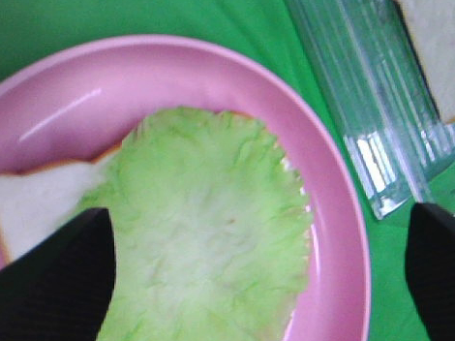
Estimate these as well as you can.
Aligning the claw with the plate at (x=69, y=106) in the gripper's frame takes 76mm left and 6mm up.
The approach depth from the fingertips to the plate at (x=69, y=106) is about 83mm.
